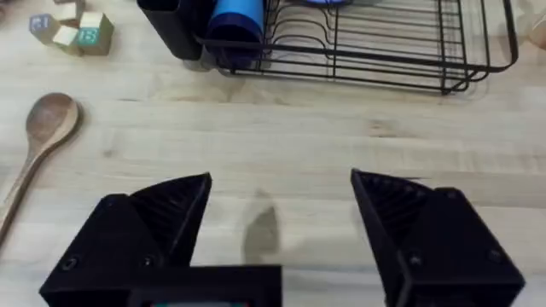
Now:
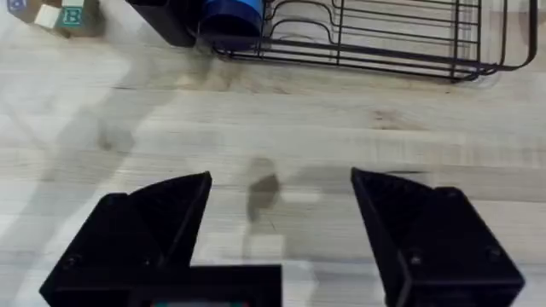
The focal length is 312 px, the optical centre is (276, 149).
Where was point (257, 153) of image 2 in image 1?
[257, 161]
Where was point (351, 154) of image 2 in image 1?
[350, 161]
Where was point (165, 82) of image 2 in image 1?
[170, 94]
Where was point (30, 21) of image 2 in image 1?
[47, 42]
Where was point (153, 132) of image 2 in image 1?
[155, 141]
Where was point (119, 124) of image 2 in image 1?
[123, 133]
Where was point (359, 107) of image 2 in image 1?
[356, 117]
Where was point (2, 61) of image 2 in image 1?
[16, 76]
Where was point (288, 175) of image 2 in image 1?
[289, 181]
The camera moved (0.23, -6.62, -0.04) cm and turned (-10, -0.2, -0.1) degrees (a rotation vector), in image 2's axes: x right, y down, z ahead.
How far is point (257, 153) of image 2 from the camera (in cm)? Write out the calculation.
Match in image 1: (257, 161)
Lens distortion: small
Without the rotation = (257, 161) rotated by (10, 0.2, 0.1) degrees = (258, 106)
Shift in y = 106 − 153 = -47 px
Pixels from centre = 106 − 149 = -43 px
Depth = (focal length × move down − pixels from centre × move ahead) ÷ shift = (312 × (-6.62) − (-43) × (-0.04)) ÷ (-47) = (-2065.44 − 1.72) ÷ (-47) = -2067.16 ÷ (-47) = 44.0 cm
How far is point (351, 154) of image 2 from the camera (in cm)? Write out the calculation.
Match in image 1: (350, 161)
Lens distortion: small
Without the rotation = (350, 161) rotated by (10, 0.2, 0.1) degrees = (352, 106)
Shift in y = 106 − 154 = -48 px
Pixels from centre = 106 − 149 = -43 px
Depth = (focal length × move down − pixels from centre × move ahead) ÷ shift = (312 × (-6.62) − (-43) × (-0.04)) ÷ (-48) = (-2065.44 − 1.72) ÷ (-48) = -2067.16 ÷ (-48) = 43.1 cm
